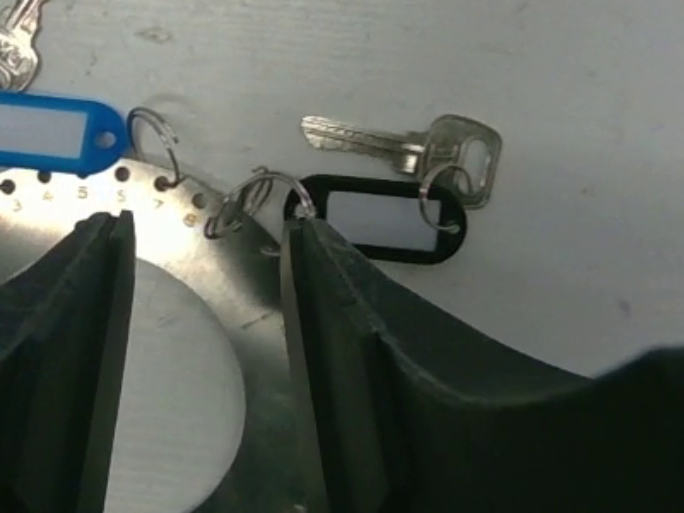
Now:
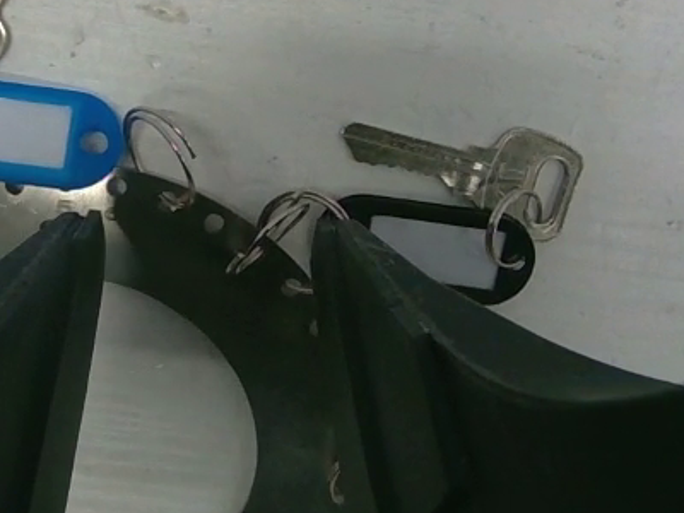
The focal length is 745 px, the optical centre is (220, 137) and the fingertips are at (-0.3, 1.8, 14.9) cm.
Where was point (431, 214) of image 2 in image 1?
[378, 188]
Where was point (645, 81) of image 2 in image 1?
[548, 71]
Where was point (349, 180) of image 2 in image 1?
[308, 163]
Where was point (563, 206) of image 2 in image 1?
[489, 178]
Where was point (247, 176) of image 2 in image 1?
[227, 163]
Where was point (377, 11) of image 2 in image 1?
[323, 26]
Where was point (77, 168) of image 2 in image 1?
[91, 158]
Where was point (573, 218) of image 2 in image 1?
[498, 187]
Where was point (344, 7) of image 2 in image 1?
[296, 25]
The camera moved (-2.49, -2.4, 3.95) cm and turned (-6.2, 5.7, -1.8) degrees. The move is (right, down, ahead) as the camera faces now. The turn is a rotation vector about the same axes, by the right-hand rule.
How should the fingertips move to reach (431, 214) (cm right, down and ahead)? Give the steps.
Match in image 1: (378, 188)
Lens distortion: small
Corrected for the turn = (378, 188) rotated by (6.2, -5.7, 1.8) degrees = (301, 111)
Shift in x = 301 - 431 = -130 px
Pixels from centre = 301 - 220 = 81 px
Depth = (focal length * move right - pixels from centre * move ahead) / shift = (745 * (-2.49) - 81 * 3.95) / (-130) = (-1855.05 - 319.95) / (-130) = -2175 / (-130) = 16.7 cm
Right of the camera = (x - centre x) * depth / focal length = (431 - 220) * 16.7 / 745 = 4.7 cm
Down from the camera = (y - centre y) * depth / focal length = (214 - 137) * 16.7 / 745 = 1.7 cm
Offset = (right, down, depth) - fingertips = (4.7, 1.7, 16.7) - (-0.3, 1.8, 14.9) = (5.0, -0.1, 1.8) cm
Between the fingers? no
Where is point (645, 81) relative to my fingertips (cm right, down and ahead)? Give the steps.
Match in image 1: (548, 71)
Lens distortion: small
Corrected for the turn = (548, 71) rotated by (6.2, -5.7, 1.8) degrees = (470, 2)
Shift in x = 470 - 645 = -175 px
Pixels from centre = 470 - 220 = 250 px
Depth = (focal length * move right - pixels from centre * move ahead) / shift = (745 * (-2.49) - 250 * 3.95) / (-175) = (-1855.05 - 987.5) / (-175) = -2842.55 / (-175) = 16.2 cm
Right of the camera = (x - centre x) * depth / focal length = (645 - 220) * 16.2 / 745 = 9.2 cm
Down from the camera = (y - centre y) * depth / focal length = (81 - 137) * 16.2 / 745 = -1.2 cm
Offset = (right, down, depth) - fingertips = (9.2, -1.2, 16.2) - (-0.3, 1.8, 14.9) = (9.5, -3.0, 1.3) cm
Between the fingers? no
